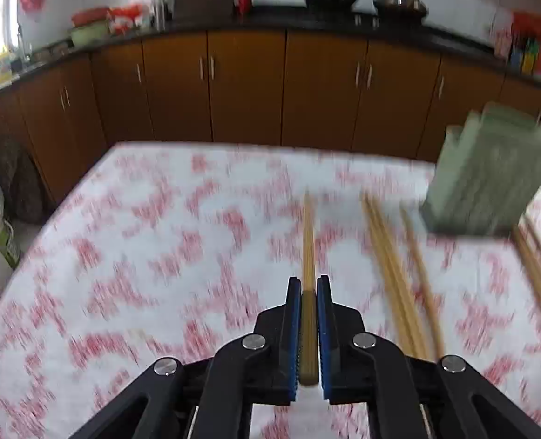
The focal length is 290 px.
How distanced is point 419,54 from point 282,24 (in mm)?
663

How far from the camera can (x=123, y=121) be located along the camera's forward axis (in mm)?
1500

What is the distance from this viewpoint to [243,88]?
1.317m

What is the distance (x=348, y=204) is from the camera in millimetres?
321

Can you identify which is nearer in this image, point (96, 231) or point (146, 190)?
point (96, 231)

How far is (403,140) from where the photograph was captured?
4.544 feet

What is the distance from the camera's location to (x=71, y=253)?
25.5 cm

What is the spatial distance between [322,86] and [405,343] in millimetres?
1311

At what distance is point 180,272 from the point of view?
25.1cm

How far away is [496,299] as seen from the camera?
21.2cm

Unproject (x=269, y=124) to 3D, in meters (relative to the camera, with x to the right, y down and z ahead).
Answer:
(-0.011, -0.493, 1.439)

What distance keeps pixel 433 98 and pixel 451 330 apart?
1.395m

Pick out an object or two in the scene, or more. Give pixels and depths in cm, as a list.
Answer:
- green holder (492, 176): 21.8 cm
- single stick (422, 274): 24.1 cm

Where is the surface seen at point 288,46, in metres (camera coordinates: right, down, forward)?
(0.060, -0.796, 1.155)

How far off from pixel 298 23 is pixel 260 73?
306mm

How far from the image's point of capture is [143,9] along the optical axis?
143.5 centimetres

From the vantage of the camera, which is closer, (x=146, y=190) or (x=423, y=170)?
(x=146, y=190)

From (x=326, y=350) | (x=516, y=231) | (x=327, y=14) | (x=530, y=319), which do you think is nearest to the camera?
(x=326, y=350)
